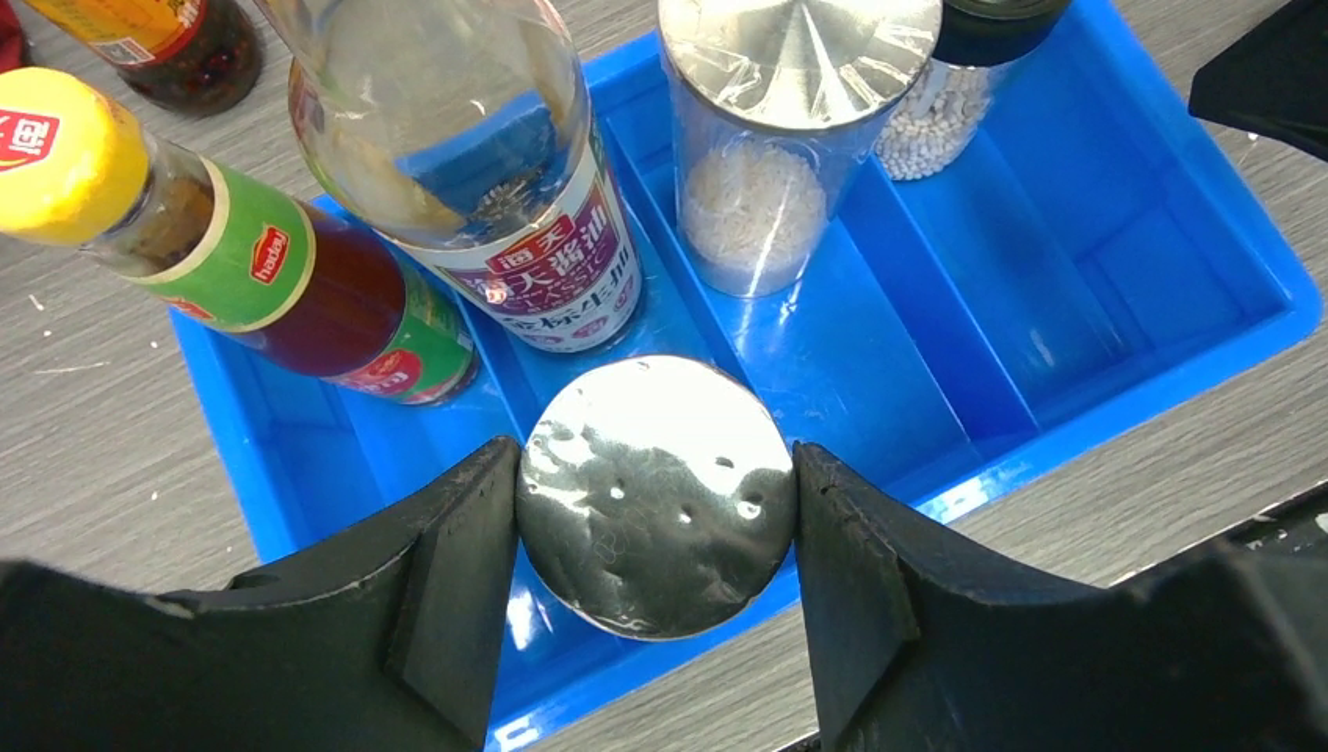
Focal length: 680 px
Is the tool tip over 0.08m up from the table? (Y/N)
Y
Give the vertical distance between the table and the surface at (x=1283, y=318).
It's 0.09m up.
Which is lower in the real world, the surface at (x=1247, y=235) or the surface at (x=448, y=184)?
It's the surface at (x=1247, y=235).
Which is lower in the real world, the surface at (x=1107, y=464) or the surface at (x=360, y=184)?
The surface at (x=1107, y=464) is lower.
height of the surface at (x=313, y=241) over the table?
It's 0.13m up.
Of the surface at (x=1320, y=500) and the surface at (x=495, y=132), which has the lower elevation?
It's the surface at (x=1320, y=500).
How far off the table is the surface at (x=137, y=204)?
Its height is 0.18m.
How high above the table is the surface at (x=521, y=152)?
It's 0.18m up.
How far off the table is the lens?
The camera is at 0.30m.
